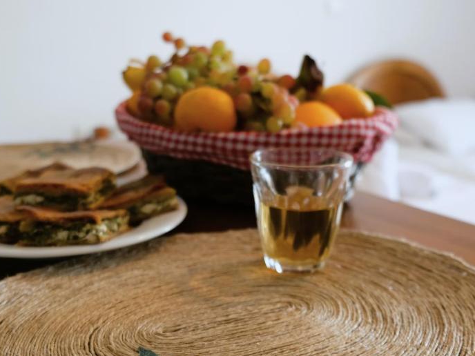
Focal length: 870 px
Of the white ceramic plate at (50, 252) and the orange at (205, 111), the shallower in depth is the white ceramic plate.
Of the savory pastry slice at (70, 226) and the bunch of grapes at (222, 74), the shallower in depth is the savory pastry slice.
Of point (199, 175) and point (107, 323), the shallower in depth is point (107, 323).
Of point (322, 191) and point (139, 354), the shallower in depth is point (139, 354).
The distance separating the orange at (205, 111) and point (107, 323) is roughly 30.9 cm.
